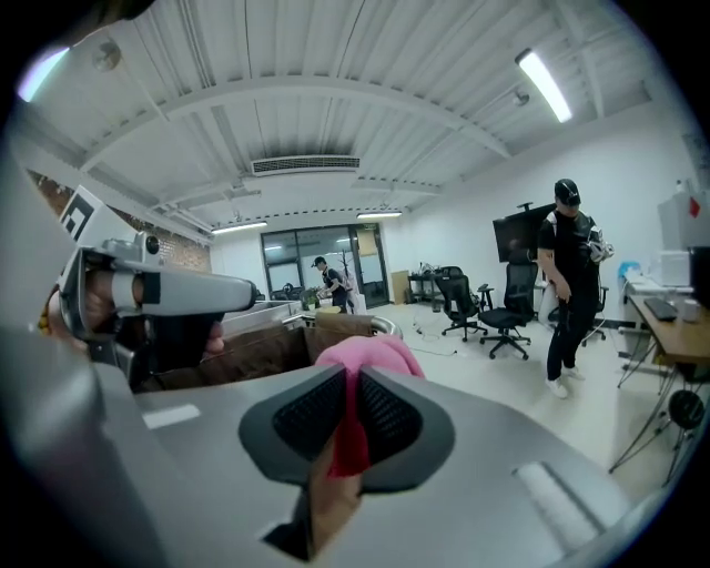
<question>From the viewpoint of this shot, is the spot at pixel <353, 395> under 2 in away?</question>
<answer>No.</answer>
